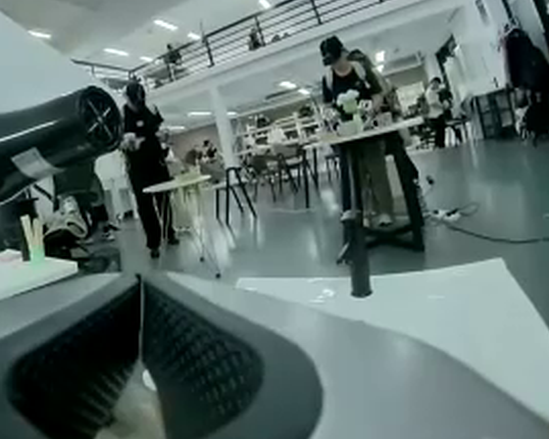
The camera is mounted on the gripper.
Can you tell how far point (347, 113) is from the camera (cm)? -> 207.3 centimeters
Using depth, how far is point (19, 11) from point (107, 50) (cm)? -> 283.7 centimeters
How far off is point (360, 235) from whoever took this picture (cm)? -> 65.2 centimeters
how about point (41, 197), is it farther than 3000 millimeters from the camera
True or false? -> false
